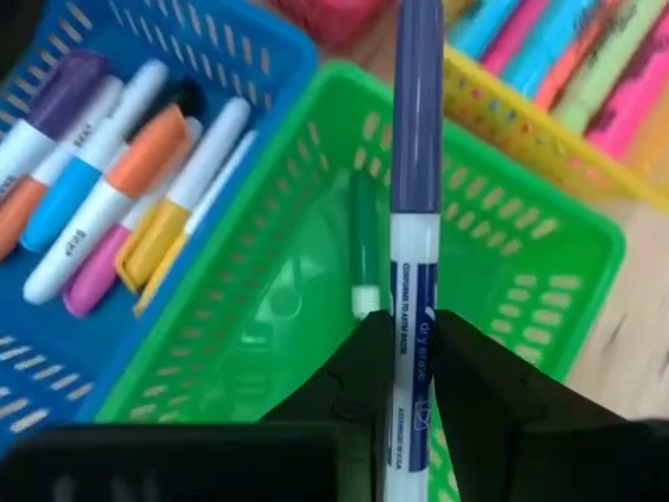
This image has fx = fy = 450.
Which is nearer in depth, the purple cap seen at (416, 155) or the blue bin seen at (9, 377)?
The purple cap.

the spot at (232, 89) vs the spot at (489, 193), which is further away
The spot at (232, 89).

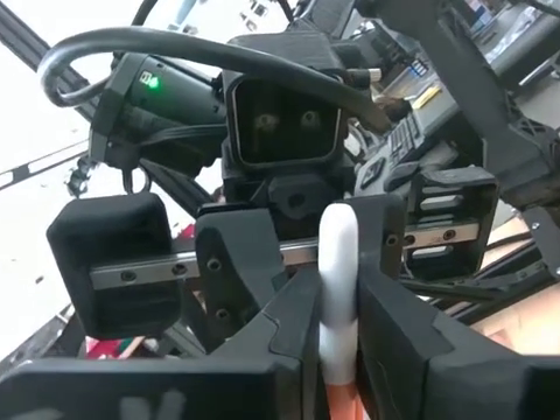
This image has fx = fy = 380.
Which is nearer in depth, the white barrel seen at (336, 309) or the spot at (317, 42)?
The white barrel seen at (336, 309).

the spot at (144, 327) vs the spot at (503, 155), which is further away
The spot at (503, 155).

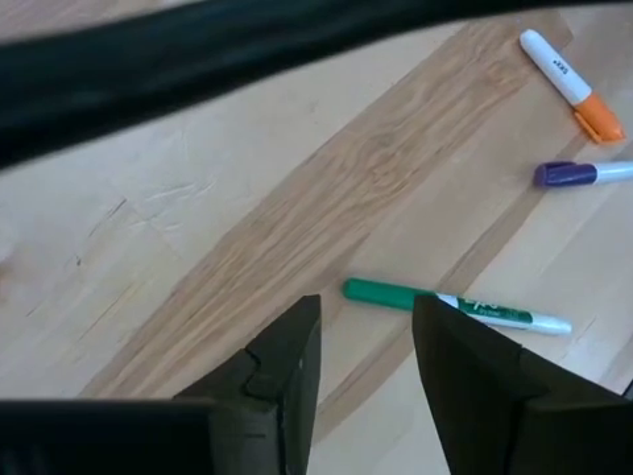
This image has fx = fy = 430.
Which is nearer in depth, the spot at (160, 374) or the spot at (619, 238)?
The spot at (160, 374).

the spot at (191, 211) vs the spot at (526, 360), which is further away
The spot at (191, 211).

